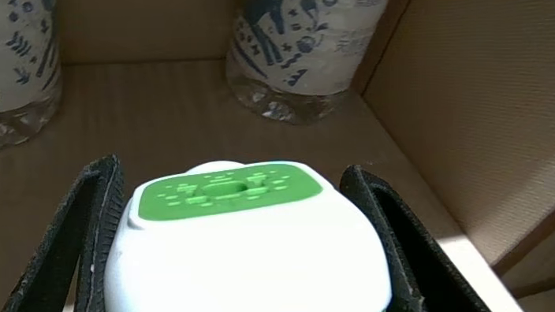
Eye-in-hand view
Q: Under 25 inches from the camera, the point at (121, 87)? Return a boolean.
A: true
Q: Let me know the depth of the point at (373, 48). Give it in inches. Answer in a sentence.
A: Relative to the camera, the point at (373, 48) sits at a depth of 11.8 inches.
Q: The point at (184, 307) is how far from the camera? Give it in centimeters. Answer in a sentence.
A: The distance between the lens and the point at (184, 307) is 6.8 centimeters.
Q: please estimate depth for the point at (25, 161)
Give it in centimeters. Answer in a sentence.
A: The depth of the point at (25, 161) is 20.5 centimeters.
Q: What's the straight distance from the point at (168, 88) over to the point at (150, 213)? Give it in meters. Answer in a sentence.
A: The distance separating the point at (168, 88) and the point at (150, 213) is roughly 0.196 meters.
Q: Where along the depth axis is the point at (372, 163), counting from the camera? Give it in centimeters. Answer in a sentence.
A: The camera is separated from the point at (372, 163) by 27.3 centimeters.
